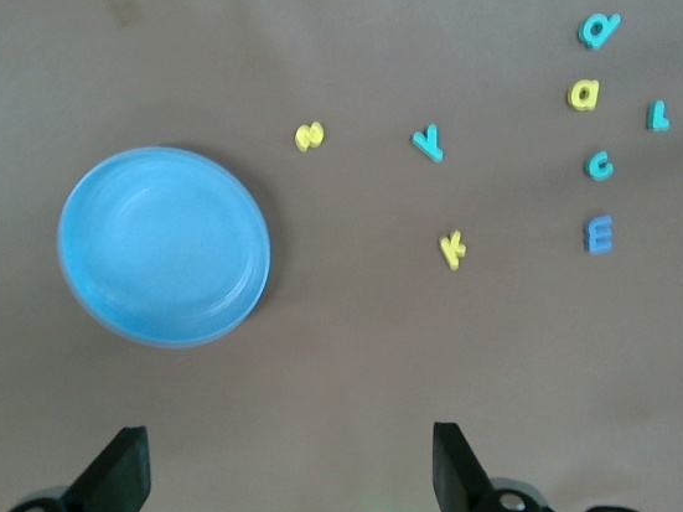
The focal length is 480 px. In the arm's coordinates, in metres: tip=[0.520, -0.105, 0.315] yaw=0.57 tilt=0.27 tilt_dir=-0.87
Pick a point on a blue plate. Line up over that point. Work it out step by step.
Blue plate: pixel (164, 243)
Where the gripper would land: (300, 198)
Gap right in the image ≈ -0.135 m
Gap up in the image ≈ -0.040 m
Image right, in the arm's axes = (cos(yaw), sin(yaw)) = (cos(0.57), sin(0.57)) = (0.842, 0.540)
Image up, in the arm's axes = (-sin(yaw), cos(yaw)) = (-0.540, 0.842)
Move = gap right × image right + gap up × image up = -0.135 × (0.842, 0.540) + (-0.040) × (-0.540, 0.842) = (-0.092, -0.107) m
New position = tip + move = (0.520, -0.105) + (-0.092, -0.107) = (0.428, -0.212) m
Length of the move = √((-0.092)² + (-0.107)²) = 0.141 m
Lined up to begin with (within 0.02 m)? 0.141 ≥ 0.02, so no
